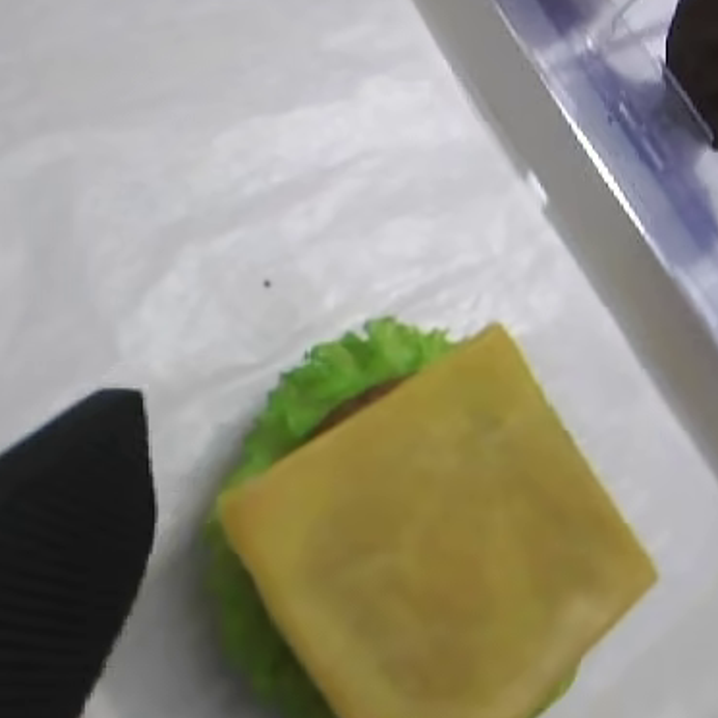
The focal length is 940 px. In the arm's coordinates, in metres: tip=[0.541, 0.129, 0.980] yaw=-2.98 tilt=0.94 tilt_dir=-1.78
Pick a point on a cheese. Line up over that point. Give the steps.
Cheese: at (442, 556)
Where the gripper would land: (218, 578)
Gap right in the image ≈ 0.047 m
Gap up in the image ≈ 0.004 m
Image right, in the arm's axes = (cos(yaw), sin(yaw)) = (cos(-2.98), sin(-2.98)) = (-0.987, -0.161)
Image up, in the arm's axes = (-sin(yaw), cos(yaw)) = (0.161, -0.987)
Move = gap right × image right + gap up × image up = 0.047 × (-0.987, -0.161) + 0.004 × (0.161, -0.987) = (-0.046, -0.012) m
Target = tip + move = (0.541, 0.129) + (-0.046, -0.012) = (0.495, 0.117) m
Length of the move = √((-0.046)² + (-0.012)²) = 0.048 m
Already lined up (within 0.02 m)? 0.048 ≥ 0.02, so no
